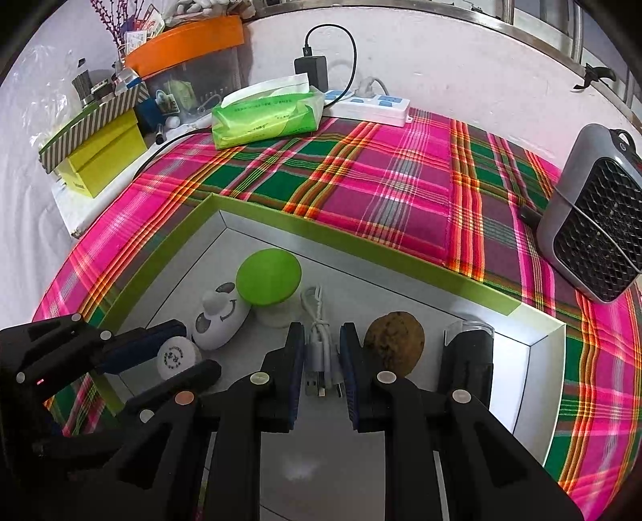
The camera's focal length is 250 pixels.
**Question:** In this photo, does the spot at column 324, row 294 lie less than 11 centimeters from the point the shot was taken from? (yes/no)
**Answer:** no

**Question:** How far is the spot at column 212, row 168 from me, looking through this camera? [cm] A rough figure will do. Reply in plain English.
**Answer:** I'd estimate 24 centimeters.

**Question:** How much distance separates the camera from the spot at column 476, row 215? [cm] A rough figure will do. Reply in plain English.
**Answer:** It's 18 centimeters away.

